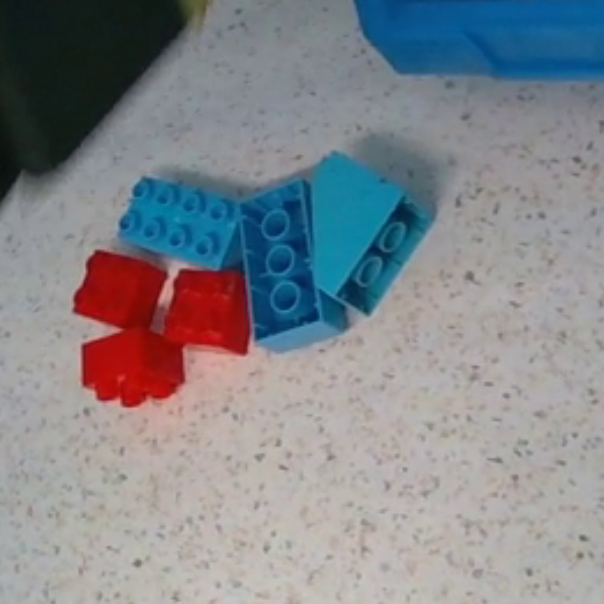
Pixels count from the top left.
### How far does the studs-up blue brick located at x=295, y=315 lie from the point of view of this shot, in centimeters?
It's 35.7 cm away.

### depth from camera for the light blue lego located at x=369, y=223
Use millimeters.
Looks like 338 mm.

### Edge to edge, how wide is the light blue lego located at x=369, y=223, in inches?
About 1.6 in, judging by the image.

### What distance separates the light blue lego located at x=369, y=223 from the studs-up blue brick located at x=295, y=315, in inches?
My estimate is 1.9 in.

